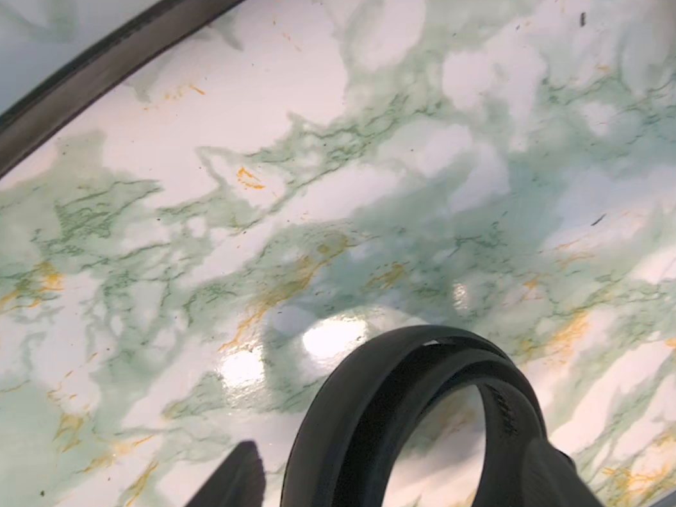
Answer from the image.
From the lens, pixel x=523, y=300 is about 0.24 m away.
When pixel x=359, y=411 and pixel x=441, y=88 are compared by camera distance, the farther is pixel x=441, y=88.
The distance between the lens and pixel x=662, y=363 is 0.29 m.
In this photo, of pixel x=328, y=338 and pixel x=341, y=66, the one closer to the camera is pixel x=341, y=66.
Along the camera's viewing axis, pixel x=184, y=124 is 0.17 m out.
